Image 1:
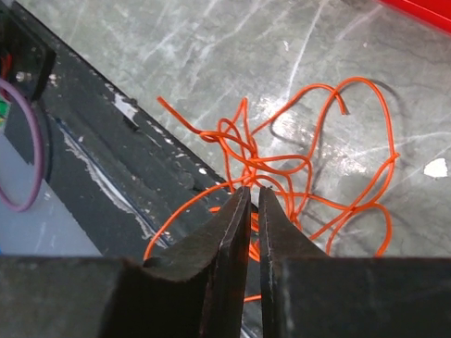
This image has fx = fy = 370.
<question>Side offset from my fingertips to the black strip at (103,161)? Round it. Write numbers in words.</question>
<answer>thirteen centimetres to the left</answer>
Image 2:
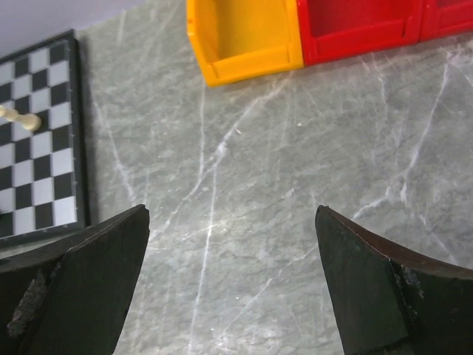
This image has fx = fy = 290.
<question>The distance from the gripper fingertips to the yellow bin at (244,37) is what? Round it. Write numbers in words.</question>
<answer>thirty-two centimetres</answer>
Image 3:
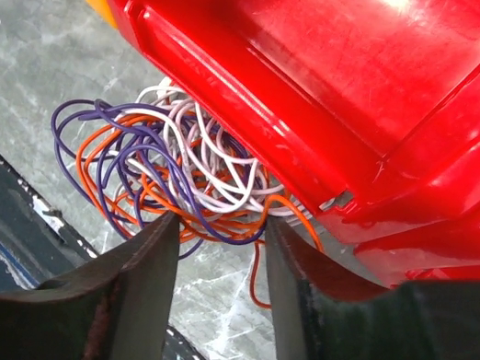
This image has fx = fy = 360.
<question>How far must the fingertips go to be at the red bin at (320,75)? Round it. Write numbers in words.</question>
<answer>seven centimetres</answer>
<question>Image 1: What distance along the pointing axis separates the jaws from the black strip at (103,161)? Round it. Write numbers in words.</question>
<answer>ten centimetres</answer>
